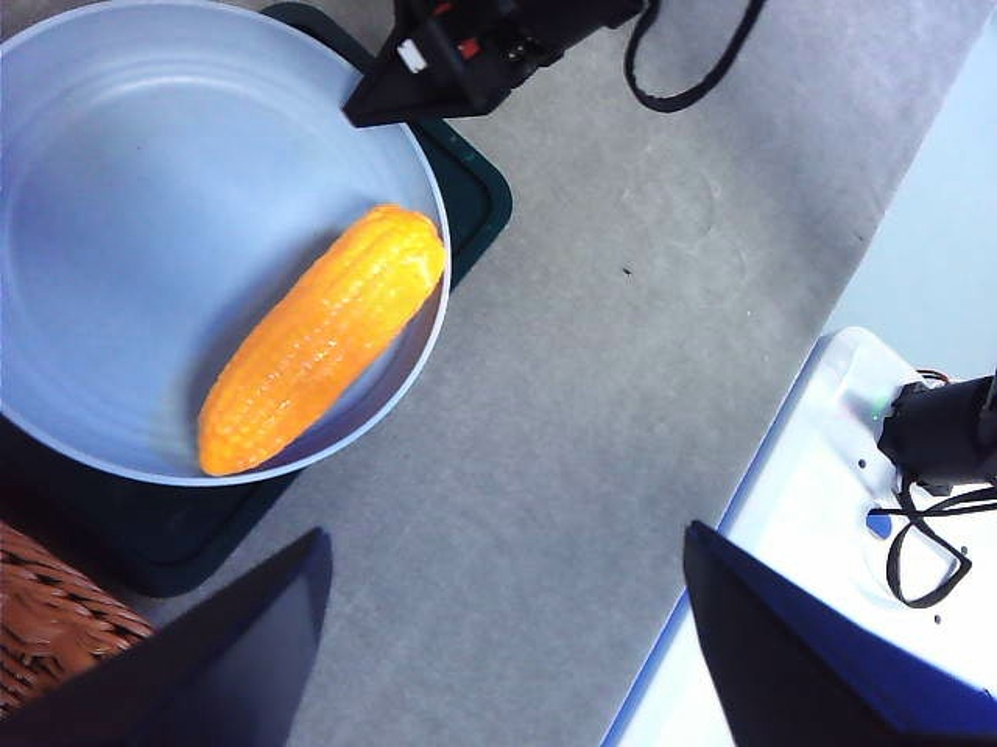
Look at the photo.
Can I get the width of the glossy orange-yellow corn? Write numbers in words. -> five centimetres
So how long's the glossy orange-yellow corn? Write numbers in words. -> fourteen centimetres
